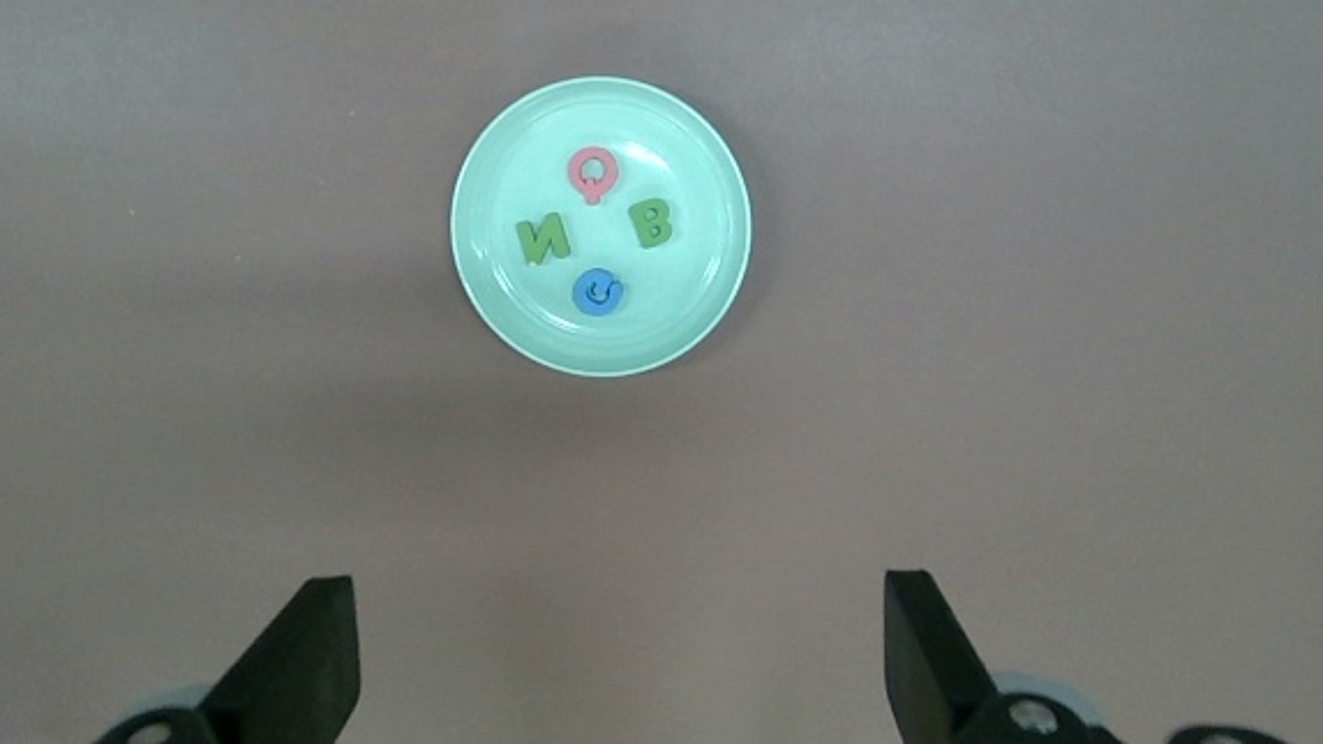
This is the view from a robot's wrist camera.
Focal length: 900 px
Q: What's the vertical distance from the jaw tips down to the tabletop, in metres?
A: Approx. 0.455 meters.
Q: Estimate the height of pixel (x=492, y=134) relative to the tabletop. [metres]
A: Approx. 0.024 meters.
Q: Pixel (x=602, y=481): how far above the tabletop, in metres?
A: Approx. 0.000 meters.
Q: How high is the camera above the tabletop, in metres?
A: Approx. 0.610 meters.
